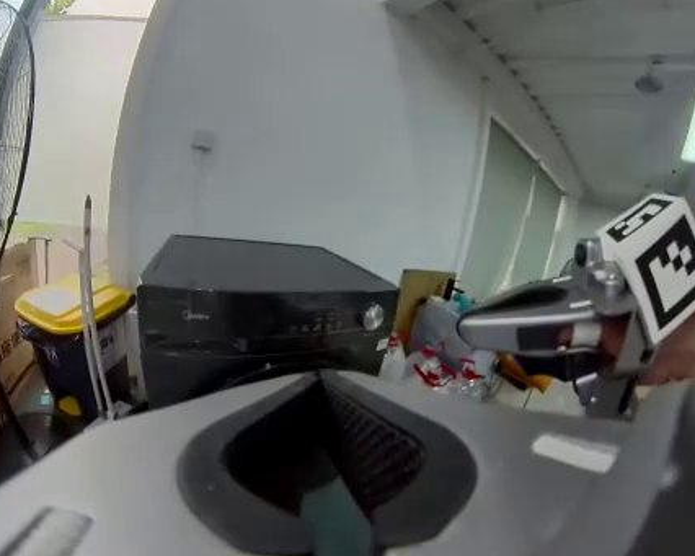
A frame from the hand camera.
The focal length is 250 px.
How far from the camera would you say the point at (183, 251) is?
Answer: 548 mm
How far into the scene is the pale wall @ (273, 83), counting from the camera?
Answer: 890 mm
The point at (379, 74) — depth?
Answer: 1135 mm
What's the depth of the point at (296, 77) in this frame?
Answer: 929 mm
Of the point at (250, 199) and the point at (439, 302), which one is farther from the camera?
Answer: the point at (439, 302)
